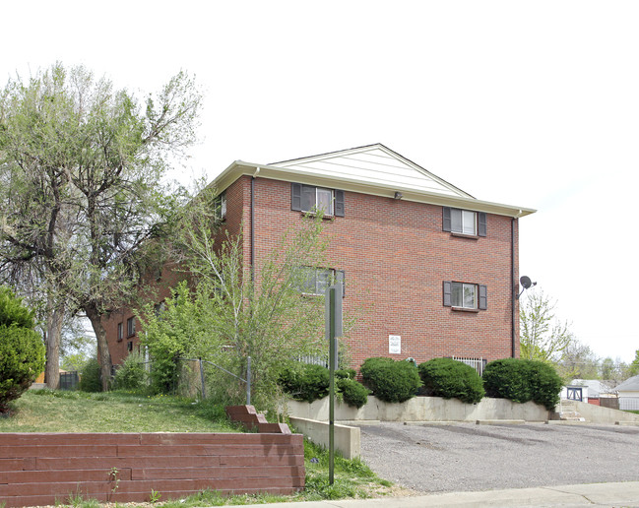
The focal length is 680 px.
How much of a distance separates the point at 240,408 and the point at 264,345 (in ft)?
5.41

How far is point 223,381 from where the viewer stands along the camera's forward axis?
45.2ft

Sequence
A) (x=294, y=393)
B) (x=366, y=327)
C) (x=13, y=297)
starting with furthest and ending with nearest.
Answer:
(x=366, y=327) > (x=294, y=393) > (x=13, y=297)

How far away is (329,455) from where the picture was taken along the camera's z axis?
11.2 metres

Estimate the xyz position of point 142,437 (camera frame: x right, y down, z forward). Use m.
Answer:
(-2.48, 2.57, 9.50)

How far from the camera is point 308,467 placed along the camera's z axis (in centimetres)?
1151

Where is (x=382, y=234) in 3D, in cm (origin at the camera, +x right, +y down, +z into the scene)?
(222, -68, 2383)

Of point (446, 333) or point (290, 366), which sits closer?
point (290, 366)

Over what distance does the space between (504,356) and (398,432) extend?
1058cm

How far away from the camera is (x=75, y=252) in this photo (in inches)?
810

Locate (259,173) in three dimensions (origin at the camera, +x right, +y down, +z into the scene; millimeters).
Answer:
(-1910, -2552, 21547)

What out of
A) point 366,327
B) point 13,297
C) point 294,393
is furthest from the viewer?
point 366,327

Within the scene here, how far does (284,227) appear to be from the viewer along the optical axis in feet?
71.4

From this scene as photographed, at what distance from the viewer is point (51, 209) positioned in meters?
19.9

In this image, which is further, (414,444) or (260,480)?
(414,444)

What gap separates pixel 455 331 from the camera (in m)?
24.8

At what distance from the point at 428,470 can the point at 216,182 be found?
44.3 ft

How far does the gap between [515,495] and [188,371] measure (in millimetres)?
9887

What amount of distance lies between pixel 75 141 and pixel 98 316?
6139mm

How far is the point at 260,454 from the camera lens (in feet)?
33.4

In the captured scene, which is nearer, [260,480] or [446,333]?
[260,480]

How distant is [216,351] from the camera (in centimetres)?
1377

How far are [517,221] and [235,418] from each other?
58.6 ft
